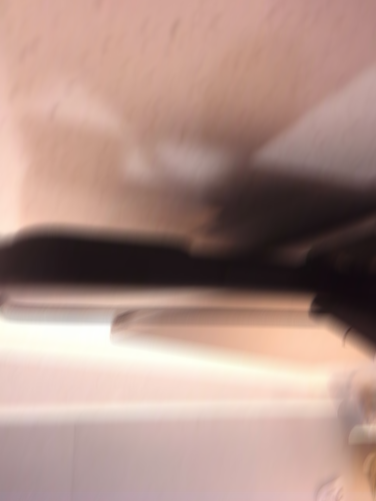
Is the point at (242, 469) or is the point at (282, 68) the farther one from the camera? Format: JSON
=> {"answer": "point at (242, 469)"}
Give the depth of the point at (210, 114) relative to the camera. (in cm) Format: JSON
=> {"answer_cm": 8.6}
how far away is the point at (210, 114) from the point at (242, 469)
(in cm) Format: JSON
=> {"answer_cm": 62.0}
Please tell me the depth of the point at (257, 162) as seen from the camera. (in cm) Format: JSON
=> {"answer_cm": 10.1}
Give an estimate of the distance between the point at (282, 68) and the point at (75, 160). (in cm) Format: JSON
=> {"answer_cm": 5.6}
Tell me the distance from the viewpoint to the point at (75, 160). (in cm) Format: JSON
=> {"answer_cm": 9.5}
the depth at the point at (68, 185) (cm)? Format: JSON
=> {"answer_cm": 10.3}
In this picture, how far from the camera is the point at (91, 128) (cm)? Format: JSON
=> {"answer_cm": 8.7}
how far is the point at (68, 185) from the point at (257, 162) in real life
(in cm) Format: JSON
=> {"answer_cm": 5.5}
